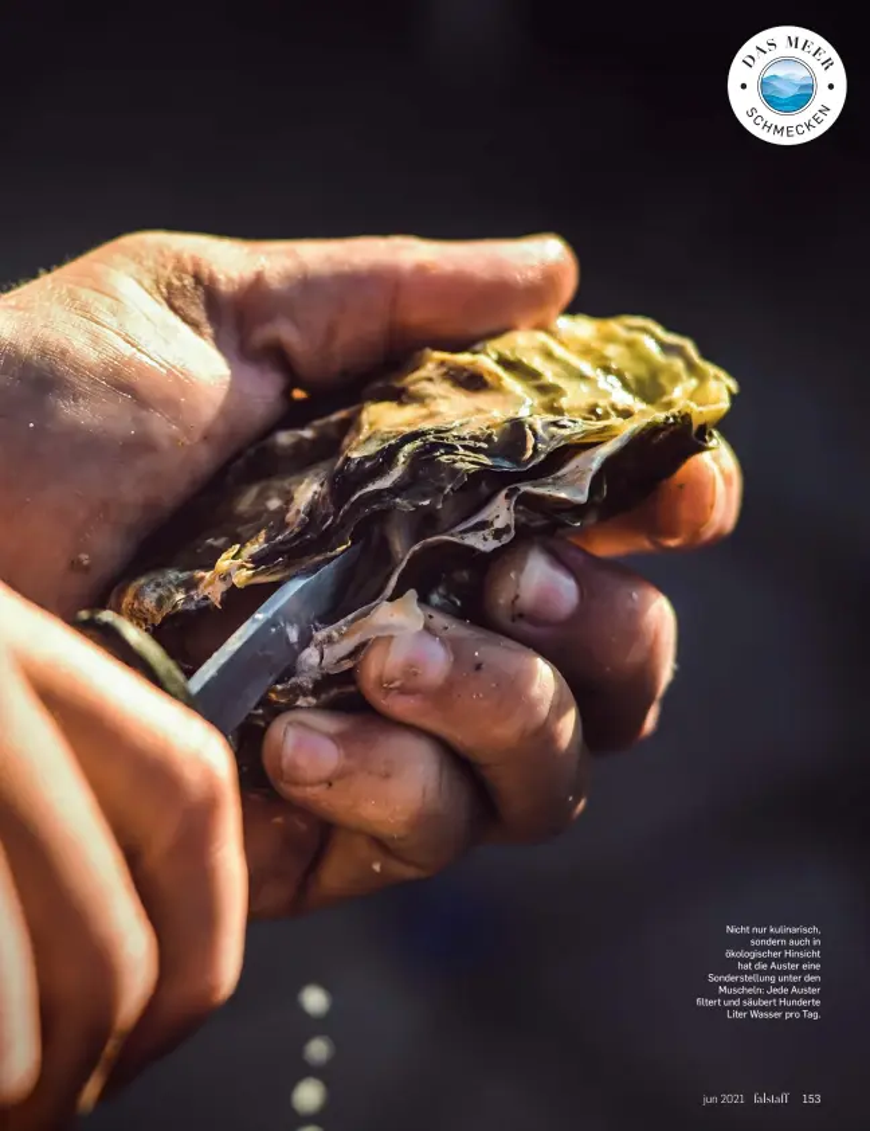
Question: What's the biggest dimension of the oyster at column 427, row 486?
Answer: At full length, the oyster at column 427, row 486 measures close to 4.0 inches.

Question: please estimate depth for the metal blade at column 267, row 644
Answer: The depth of the metal blade at column 267, row 644 is 9.3 inches.

